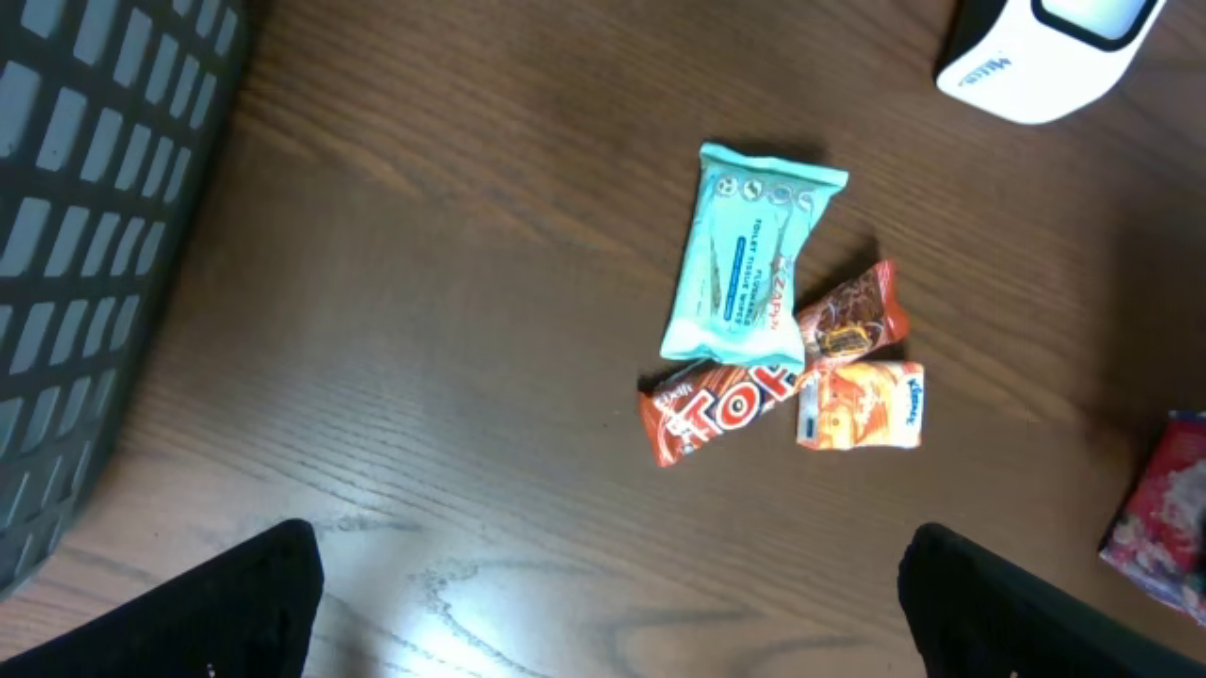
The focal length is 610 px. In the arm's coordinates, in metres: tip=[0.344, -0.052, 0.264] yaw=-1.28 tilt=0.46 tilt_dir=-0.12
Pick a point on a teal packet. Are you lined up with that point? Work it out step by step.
Teal packet: pixel (764, 194)
Spot straight below the gripper: (514, 379)
Error right in the picture ≈ 0.137 m
Error up in the picture ≈ 0.108 m
Picture right, in the arm's axes = (cos(yaw), sin(yaw)) = (cos(-1.28), sin(-1.28)) = (0.287, -0.958)
Picture up, in the arm's axes = (-sin(yaw), cos(yaw)) = (0.958, 0.287)
Move = error right × picture right + error up × picture up = 0.137 × (0.287, -0.958) + 0.108 × (0.958, 0.287) = (0.143, -0.100) m
New position = tip + move = (0.344, -0.052) + (0.143, -0.100) = (0.487, -0.152) m
Length of the move = √(0.143² + (-0.100)²) = 0.174 m
Lined up (within 0.02 m)? 0.174 ≥ 0.02, so no
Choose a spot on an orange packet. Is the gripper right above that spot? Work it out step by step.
Orange packet: pixel (860, 396)
Spot straight below the gripper: (514, 379)
Error right in the picture ≈ 0.207 m
Error up in the picture ≈ -0.008 m
Picture right, in the arm's axes = (cos(yaw), sin(yaw)) = (cos(-1.28), sin(-1.28)) = (0.287, -0.958)
Picture up, in the arm's axes = (-sin(yaw), cos(yaw)) = (0.958, 0.287)
Move = error right × picture right + error up × picture up = 0.207 × (0.287, -0.958) + (-0.008) × (0.958, 0.287) = (0.052, -0.201) m
New position = tip + move = (0.344, -0.052) + (0.052, -0.201) = (0.396, -0.253) m
Length of the move = √(0.052² + (-0.201)²) = 0.208 m
Lined up (within 0.02 m)? 0.208 ≥ 0.02, so no
